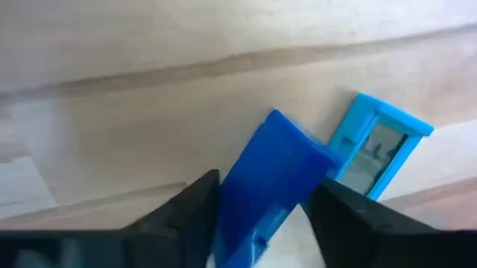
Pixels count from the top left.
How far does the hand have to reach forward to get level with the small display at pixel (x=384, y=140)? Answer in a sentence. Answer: In the pointing direction, the distance still to close between the jaws and the small display at pixel (x=384, y=140) is 0.005 metres.
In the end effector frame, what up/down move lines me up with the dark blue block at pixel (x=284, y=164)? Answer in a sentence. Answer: For the arm to point straight at the dark blue block at pixel (x=284, y=164), its up/down shift in the gripper's own frame is 0.018 metres up.
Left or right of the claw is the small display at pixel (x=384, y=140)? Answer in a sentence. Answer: In the photo, the small display at pixel (x=384, y=140) is found to the right of the gripper.
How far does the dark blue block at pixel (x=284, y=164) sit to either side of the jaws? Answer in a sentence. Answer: Relative to the jaws, the side-to-side position of the dark blue block at pixel (x=284, y=164) is 0.005 metres to the right.
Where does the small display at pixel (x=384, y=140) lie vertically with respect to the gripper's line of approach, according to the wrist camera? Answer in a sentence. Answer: In gripper coordinates, the vertical delta from the gripper's pointing axis to the small display at pixel (x=384, y=140) is 0.017 metres up.
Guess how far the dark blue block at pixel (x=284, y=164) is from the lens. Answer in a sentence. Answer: The dark blue block at pixel (x=284, y=164) is at a depth of 0.083 metres.
